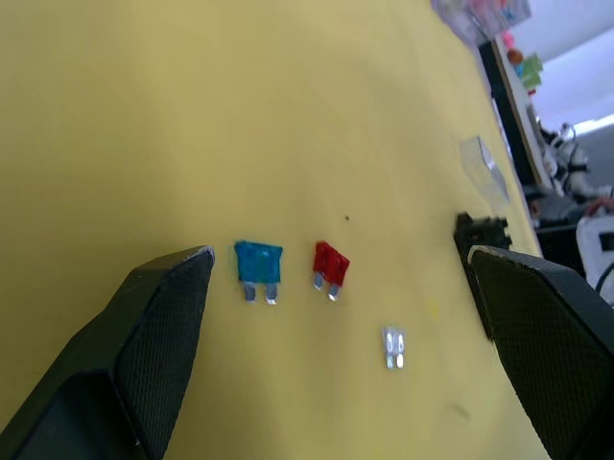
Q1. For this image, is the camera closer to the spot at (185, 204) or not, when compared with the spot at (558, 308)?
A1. nope

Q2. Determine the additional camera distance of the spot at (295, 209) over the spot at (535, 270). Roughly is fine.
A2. The spot at (295, 209) sits 8 centimetres further back.

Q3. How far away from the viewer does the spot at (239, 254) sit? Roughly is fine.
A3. 12 centimetres, roughly.

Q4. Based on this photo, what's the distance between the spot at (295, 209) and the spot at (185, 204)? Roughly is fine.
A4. Straight line: 5 centimetres.

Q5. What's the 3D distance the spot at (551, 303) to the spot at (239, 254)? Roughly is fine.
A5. That's roughly 8 centimetres.

